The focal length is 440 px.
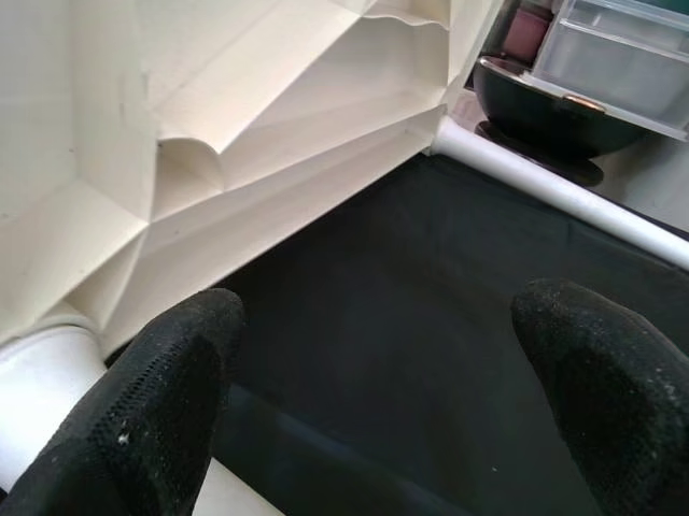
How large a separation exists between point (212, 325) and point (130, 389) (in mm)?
21

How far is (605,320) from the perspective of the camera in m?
0.074

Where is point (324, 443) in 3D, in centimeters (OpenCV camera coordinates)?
(-1.0, 10.4, 23.6)

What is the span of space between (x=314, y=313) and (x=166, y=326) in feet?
0.795

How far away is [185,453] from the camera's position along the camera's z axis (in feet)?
0.228

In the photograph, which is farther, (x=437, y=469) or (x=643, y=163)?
(x=643, y=163)

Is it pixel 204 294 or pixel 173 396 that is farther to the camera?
pixel 204 294

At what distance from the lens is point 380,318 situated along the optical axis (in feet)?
1.089

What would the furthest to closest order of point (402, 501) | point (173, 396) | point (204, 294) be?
point (402, 501) > point (204, 294) > point (173, 396)

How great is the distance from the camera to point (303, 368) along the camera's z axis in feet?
0.895

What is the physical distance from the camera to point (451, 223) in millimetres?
506

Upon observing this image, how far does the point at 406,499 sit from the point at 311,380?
83 millimetres

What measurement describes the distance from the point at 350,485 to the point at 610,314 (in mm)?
186

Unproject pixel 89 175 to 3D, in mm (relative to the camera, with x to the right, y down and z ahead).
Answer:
(-92, -27, 159)

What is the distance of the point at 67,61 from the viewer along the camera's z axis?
0.454 ft

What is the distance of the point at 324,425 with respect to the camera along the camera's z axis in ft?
0.803

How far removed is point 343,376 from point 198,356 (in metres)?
0.212

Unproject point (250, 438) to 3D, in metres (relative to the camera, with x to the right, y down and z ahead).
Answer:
(-0.048, 0.097, 0.226)

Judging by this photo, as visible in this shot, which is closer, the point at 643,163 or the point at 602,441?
the point at 602,441

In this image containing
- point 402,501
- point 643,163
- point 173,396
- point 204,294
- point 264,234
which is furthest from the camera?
point 643,163

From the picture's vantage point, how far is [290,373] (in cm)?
26.6

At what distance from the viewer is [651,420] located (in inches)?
2.37

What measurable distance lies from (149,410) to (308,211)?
11.78 inches
